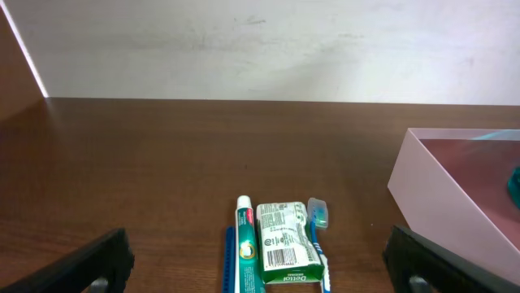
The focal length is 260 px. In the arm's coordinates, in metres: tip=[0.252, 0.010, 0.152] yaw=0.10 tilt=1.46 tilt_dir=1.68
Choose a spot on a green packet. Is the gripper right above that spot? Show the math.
Green packet: at (283, 243)
Where the gripper would land: below the picture
Error right in the picture: about 0.022 m
Error up in the picture: about 0.100 m
Picture right, in the arm's axes = (cos(yaw), sin(yaw)) = (cos(0.10), sin(0.10)) = (0.995, 0.100)
Picture up, in the arm's axes = (-sin(yaw), cos(yaw)) = (-0.100, 0.995)
Move = error right * picture right + error up * picture up = 0.022 * (0.995, 0.100) + 0.100 * (-0.100, 0.995) = (0.012, 0.102) m
New position = tip + move = (0.252, 0.010) + (0.012, 0.102) = (0.264, 0.112) m
Length of the move = sqrt(0.012^2 + 0.102^2) = 0.103 m
Lined up (within 0.02 m)? 0.103 >= 0.02, so no
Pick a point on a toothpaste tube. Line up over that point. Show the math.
Toothpaste tube: at (243, 243)
Where the gripper would land: below the picture
Error right in the picture: about -0.016 m
Error up in the picture: about 0.111 m
Picture right, in the arm's axes = (cos(yaw), sin(yaw)) = (cos(0.10), sin(0.10)) = (0.995, 0.100)
Picture up, in the arm's axes = (-sin(yaw), cos(yaw)) = (-0.100, 0.995)
Move = error right * picture right + error up * picture up = -0.016 * (0.995, 0.100) + 0.111 * (-0.100, 0.995) = (-0.027, 0.109) m
New position = tip + move = (0.252, 0.010) + (-0.027, 0.109) = (0.225, 0.119) m
Length of the move = sqrt((-0.027)^2 + 0.109^2) = 0.112 m
Lined up already (within 0.02 m)? 0.112 >= 0.02, so no
